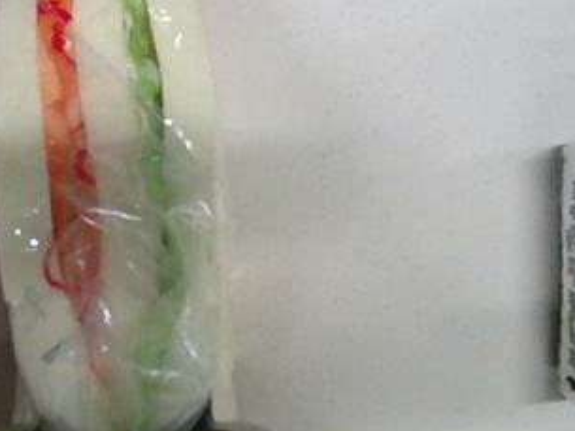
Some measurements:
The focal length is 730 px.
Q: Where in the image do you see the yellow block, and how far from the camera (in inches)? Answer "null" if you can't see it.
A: null
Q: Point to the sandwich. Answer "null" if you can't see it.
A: column 98, row 223
